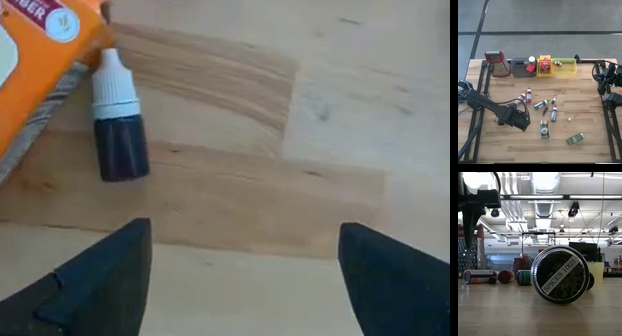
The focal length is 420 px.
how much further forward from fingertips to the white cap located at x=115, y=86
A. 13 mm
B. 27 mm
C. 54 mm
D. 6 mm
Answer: C
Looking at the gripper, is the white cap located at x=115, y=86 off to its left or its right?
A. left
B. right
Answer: A
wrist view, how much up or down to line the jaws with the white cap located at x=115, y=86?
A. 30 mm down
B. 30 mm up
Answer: B
